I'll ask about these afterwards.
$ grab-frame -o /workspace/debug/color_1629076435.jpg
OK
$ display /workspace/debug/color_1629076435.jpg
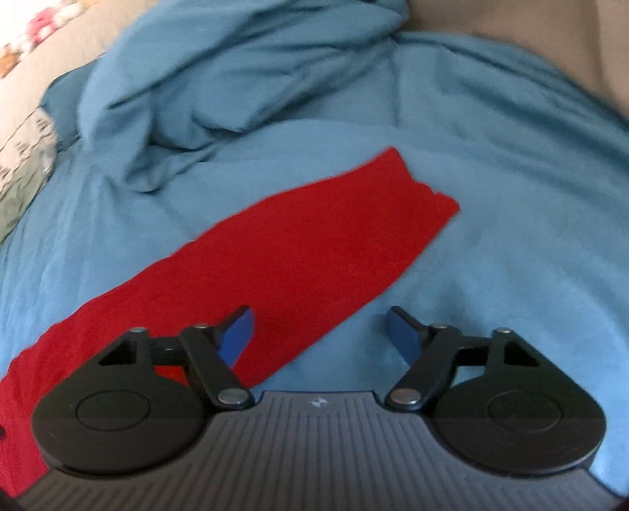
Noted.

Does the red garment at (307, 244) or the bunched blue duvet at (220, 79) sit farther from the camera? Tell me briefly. Looks like the bunched blue duvet.
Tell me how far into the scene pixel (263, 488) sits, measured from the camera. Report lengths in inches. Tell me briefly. It's roughly 1.4 in from the lens.
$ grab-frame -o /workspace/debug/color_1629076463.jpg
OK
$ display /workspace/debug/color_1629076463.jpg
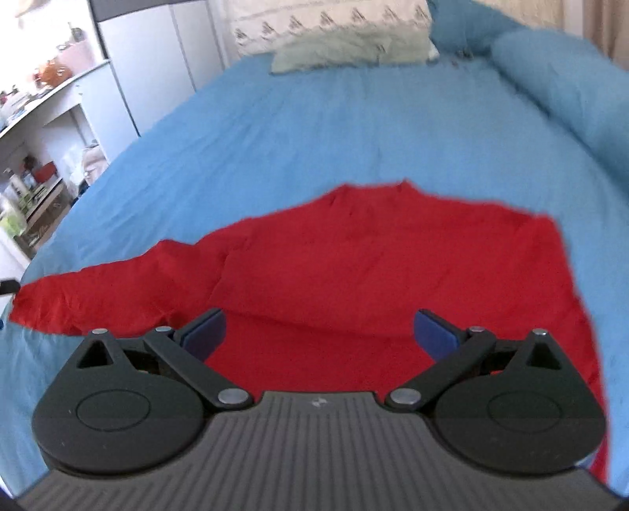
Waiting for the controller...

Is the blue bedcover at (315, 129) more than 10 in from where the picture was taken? yes
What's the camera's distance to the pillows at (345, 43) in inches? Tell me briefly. The camera is 35.1 in from the pillows at (345, 43).
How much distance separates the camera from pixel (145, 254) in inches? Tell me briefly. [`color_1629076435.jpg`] I'd estimate 8.6 in.
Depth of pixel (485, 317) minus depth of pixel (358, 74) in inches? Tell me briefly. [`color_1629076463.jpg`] -24.8 in.
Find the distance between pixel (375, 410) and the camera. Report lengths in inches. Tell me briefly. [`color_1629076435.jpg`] Roughly 2.2 in from the viewpoint.
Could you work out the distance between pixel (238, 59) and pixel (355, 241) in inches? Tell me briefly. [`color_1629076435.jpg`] That's roughly 10.8 in.
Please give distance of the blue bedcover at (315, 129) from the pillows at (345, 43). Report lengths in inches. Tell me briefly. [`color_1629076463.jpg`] Straight line: 25.3 in.
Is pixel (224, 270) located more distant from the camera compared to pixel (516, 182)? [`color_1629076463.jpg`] no
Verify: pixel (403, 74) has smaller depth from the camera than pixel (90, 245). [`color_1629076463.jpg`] no
